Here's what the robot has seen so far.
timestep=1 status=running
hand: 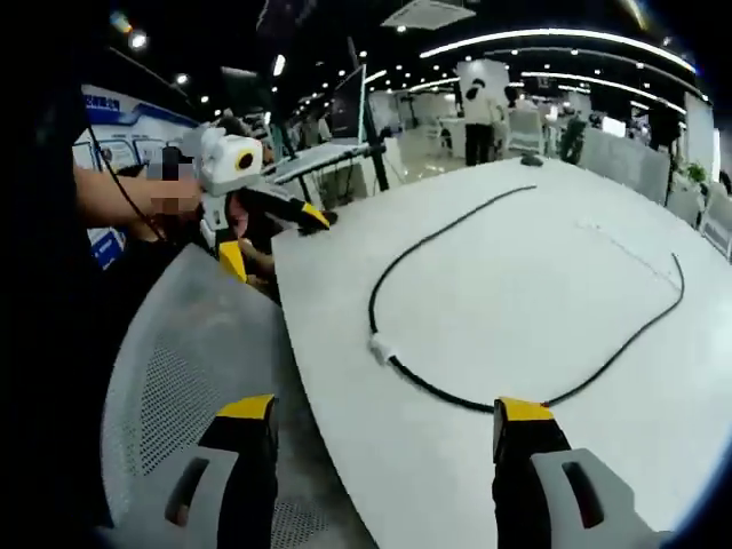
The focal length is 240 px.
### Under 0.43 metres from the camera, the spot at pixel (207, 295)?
yes

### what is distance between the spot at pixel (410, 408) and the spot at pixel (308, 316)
about 0.173 metres

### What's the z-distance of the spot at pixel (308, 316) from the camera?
about 0.299 metres

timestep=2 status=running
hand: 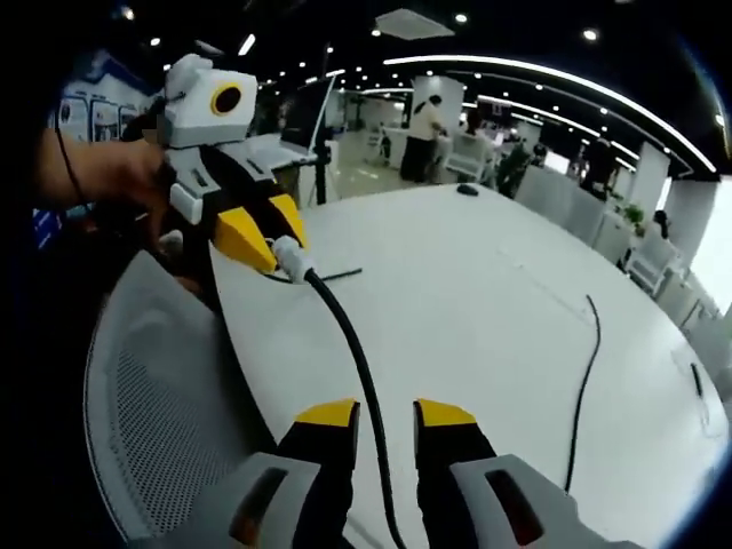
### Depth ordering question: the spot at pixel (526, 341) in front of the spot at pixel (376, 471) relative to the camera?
no

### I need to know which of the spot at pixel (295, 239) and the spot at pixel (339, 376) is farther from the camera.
the spot at pixel (339, 376)

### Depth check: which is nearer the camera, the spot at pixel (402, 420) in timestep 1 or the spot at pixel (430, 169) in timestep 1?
the spot at pixel (402, 420) in timestep 1

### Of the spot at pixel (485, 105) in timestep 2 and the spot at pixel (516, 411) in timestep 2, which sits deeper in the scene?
the spot at pixel (485, 105) in timestep 2

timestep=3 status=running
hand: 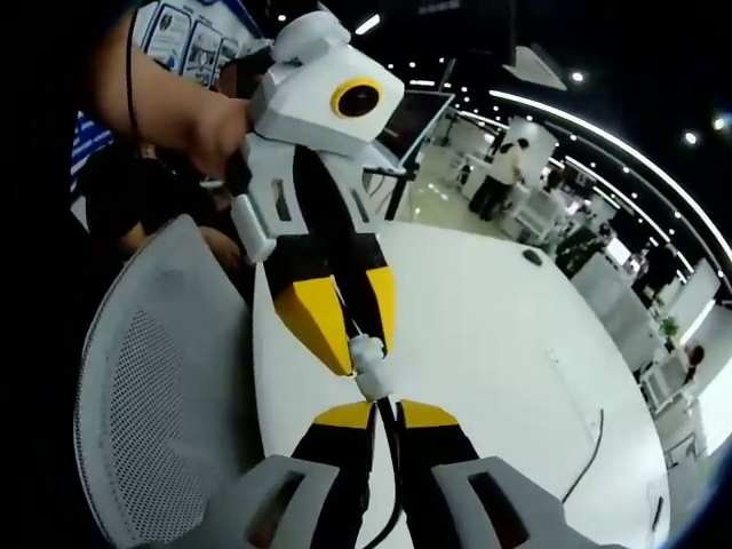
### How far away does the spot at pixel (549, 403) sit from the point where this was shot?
about 0.345 metres

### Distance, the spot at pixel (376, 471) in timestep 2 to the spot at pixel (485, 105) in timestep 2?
about 4.077 metres

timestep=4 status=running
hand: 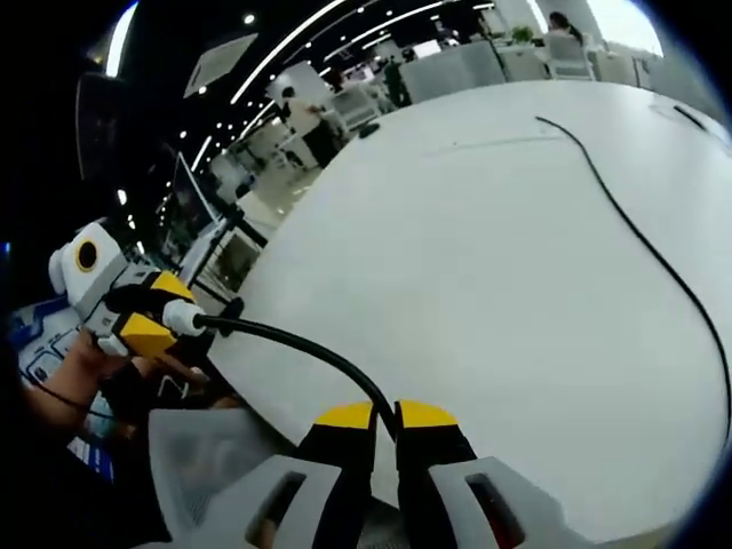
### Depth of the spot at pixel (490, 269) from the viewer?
about 0.243 metres

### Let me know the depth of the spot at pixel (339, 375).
about 0.265 metres

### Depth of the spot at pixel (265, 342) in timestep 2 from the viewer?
about 0.308 metres

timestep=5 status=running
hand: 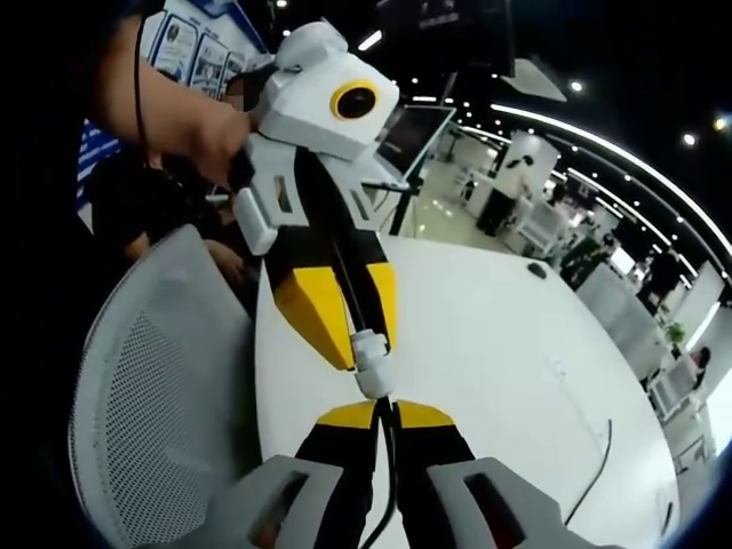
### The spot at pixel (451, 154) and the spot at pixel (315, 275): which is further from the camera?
the spot at pixel (451, 154)

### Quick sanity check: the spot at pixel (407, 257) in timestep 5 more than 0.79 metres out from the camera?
no

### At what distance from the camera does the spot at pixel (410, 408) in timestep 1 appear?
about 0.191 metres

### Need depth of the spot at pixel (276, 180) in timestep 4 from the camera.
about 4.576 metres

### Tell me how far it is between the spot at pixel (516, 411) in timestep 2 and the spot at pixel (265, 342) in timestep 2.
about 0.357 metres

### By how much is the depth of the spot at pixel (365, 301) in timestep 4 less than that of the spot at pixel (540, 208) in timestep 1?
0.101 metres

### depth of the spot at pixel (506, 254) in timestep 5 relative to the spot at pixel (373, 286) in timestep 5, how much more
about 0.742 metres

